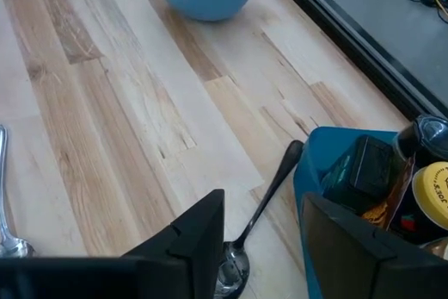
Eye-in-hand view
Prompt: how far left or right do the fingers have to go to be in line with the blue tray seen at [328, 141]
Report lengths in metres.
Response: Relative to the jaws, the side-to-side position of the blue tray seen at [328, 141] is 0.076 m to the right.

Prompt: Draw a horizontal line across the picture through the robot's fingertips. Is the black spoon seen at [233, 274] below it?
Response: Yes.

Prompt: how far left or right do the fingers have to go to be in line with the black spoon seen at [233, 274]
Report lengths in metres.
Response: Relative to the jaws, the side-to-side position of the black spoon seen at [233, 274] is 0.015 m to the left.

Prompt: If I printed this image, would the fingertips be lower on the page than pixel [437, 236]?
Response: No.

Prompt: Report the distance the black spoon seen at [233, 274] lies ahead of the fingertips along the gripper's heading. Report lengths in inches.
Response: Along where the gripper points, the separation between its tips and the black spoon seen at [233, 274] is 3.2 in.

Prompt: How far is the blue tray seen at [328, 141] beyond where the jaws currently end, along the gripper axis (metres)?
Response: In the gripper's forward direction, the gap from the tips to the blue tray seen at [328, 141] measures 0.159 m.

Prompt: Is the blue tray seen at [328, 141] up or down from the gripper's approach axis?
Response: To aim directly at the blue tray seen at [328, 141], the end effector must shift, in its own frame, down.

